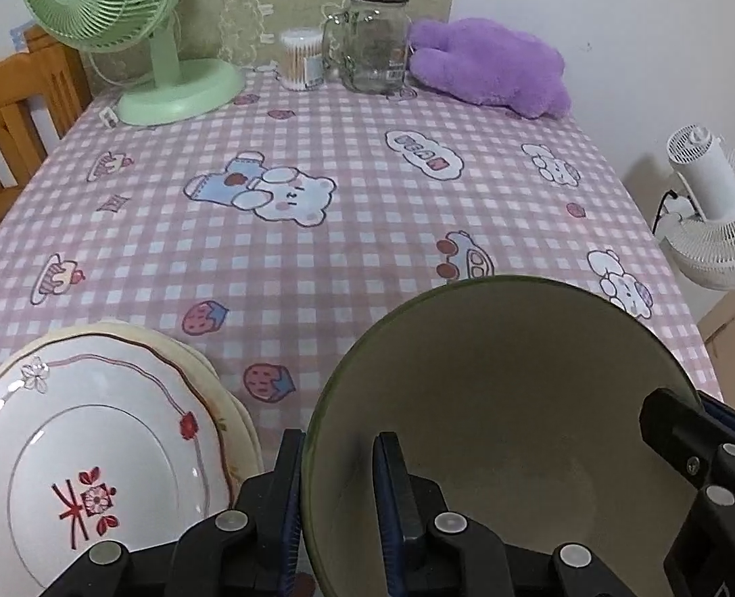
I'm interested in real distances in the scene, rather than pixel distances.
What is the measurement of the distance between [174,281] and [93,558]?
251mm

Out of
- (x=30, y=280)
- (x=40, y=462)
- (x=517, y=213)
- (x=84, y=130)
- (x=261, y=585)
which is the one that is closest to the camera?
(x=261, y=585)

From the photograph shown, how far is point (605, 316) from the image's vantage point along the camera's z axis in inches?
4.97

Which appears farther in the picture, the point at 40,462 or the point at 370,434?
the point at 40,462

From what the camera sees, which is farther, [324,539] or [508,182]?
[508,182]

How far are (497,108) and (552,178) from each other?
15.4 centimetres

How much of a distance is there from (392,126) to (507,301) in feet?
1.170

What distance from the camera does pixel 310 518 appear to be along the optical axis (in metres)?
0.090

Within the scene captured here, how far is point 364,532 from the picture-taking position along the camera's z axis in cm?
10.8

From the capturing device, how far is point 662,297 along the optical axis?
1.082 feet

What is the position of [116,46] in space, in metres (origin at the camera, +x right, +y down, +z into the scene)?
(-0.258, -0.278, 0.325)

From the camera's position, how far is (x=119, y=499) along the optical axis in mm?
164

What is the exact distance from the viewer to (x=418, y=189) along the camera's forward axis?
368 millimetres

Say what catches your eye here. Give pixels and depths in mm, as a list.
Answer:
- green bowl (503, 403): 139 mm
- counter (333, 240): 319 mm
- jar (375, 38): 421 mm

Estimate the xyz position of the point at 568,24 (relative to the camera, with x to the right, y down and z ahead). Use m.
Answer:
(0.308, -0.419, 0.474)

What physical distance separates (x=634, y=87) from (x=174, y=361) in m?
0.777

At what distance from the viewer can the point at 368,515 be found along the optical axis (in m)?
0.113

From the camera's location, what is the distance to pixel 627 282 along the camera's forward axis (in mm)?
335
